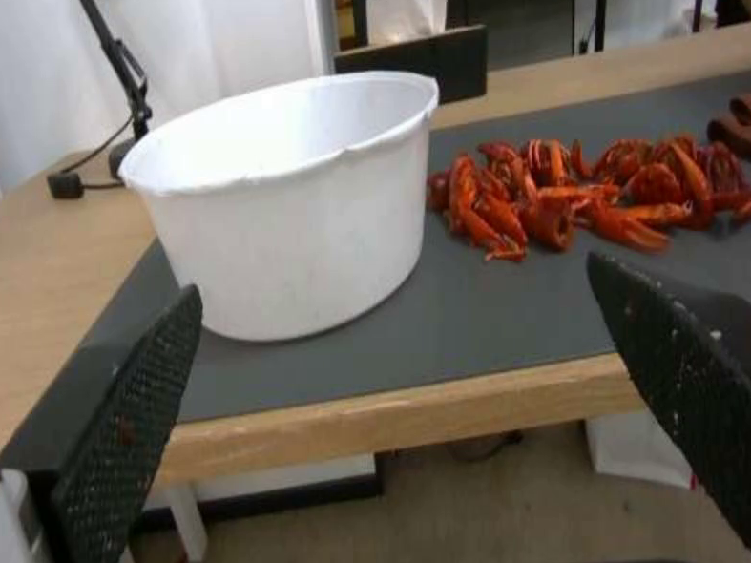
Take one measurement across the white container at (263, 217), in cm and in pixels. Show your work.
Actual size ~ 17.4 cm
Opposite edges: (163, 244), (425, 174)
Apparent size = sqrt((425 - 163)**2 + (244 - 174)**2) = 271 px
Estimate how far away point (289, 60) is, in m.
0.826
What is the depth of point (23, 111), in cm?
90.6
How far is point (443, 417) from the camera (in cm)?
25.4
